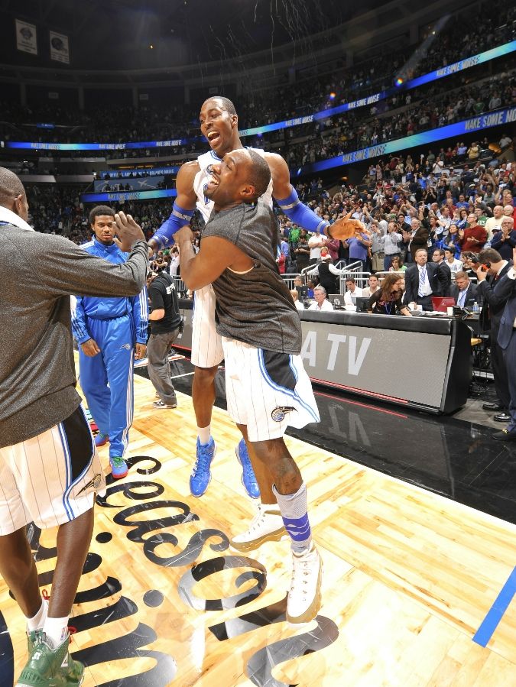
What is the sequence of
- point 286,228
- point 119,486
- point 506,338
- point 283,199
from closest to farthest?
point 283,199
point 119,486
point 506,338
point 286,228

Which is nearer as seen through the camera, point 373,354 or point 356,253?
point 373,354

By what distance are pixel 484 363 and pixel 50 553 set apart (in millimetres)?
5831

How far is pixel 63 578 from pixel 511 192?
1269 cm

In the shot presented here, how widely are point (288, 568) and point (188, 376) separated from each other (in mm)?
4669

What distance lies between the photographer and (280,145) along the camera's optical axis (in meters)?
26.1

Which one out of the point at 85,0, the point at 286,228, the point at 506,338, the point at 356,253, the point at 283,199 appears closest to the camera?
the point at 283,199

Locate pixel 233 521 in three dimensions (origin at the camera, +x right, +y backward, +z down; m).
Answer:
(-0.15, -2.63, 1.09)

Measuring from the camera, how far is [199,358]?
2.50m

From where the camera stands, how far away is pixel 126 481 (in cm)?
326

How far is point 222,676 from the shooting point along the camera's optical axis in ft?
5.25

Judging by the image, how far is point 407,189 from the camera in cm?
1456

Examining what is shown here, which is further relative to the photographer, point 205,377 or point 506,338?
point 506,338

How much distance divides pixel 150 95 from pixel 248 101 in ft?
34.7

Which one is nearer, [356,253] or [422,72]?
[356,253]

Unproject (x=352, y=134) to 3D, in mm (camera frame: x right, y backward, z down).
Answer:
(4760, -21812, -10566)

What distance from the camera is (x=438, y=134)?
17516 millimetres

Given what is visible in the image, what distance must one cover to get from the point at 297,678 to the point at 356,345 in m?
3.99

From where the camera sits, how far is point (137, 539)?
8.23 feet

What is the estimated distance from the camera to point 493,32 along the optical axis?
17.1 m

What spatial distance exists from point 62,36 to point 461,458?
120 ft

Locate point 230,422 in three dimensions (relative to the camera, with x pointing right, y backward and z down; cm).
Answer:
(-28, -439, 81)

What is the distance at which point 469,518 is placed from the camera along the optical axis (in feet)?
8.42
